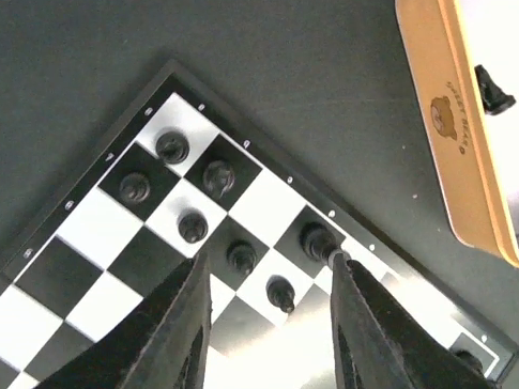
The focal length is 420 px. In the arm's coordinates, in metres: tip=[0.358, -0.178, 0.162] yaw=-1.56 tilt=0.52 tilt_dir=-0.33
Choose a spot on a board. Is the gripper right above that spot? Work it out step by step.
Board: at (93, 253)
Going straight down, the gripper lands at: (227, 205)
Error right in the image ≈ -0.069 m
Error up in the image ≈ -0.024 m
Image right, in the arm's axes = (cos(yaw), sin(yaw)) = (cos(-1.56), sin(-1.56)) = (0.011, -1.000)
Image up, in the arm's axes = (-sin(yaw), cos(yaw)) = (1.000, 0.011)
Move = error right × image right + error up × image up = -0.069 × (0.011, -1.000) + (-0.024) × (1.000, 0.011) = (-0.025, 0.069) m
Target = tip + move = (0.358, -0.178) + (-0.025, 0.069) = (0.333, -0.109) m
Distance to move = √((-0.025)² + 0.069²) = 0.073 m
Lined up (within 0.02 m)? 0.073 ≥ 0.02, so no
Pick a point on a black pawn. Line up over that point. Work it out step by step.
Black pawn: at (279, 291)
Going straight down, the gripper lands at: (227, 205)
Error right in the image ≈ 0.028 m
Error up in the image ≈ -0.047 m
Image right, in the arm's axes = (cos(yaw), sin(yaw)) = (cos(-1.56), sin(-1.56)) = (0.011, -1.000)
Image up, in the arm's axes = (-sin(yaw), cos(yaw)) = (1.000, 0.011)
Move = error right × image right + error up × image up = 0.028 × (0.011, -1.000) + (-0.047) × (1.000, 0.011) = (-0.047, -0.029) m
Target = tip + move = (0.358, -0.178) + (-0.047, -0.029) = (0.311, -0.207) m
Distance to move = √((-0.047)² + (-0.029)²) = 0.055 m
Already lined up (within 0.02 m)? 0.055 ≥ 0.02, so no
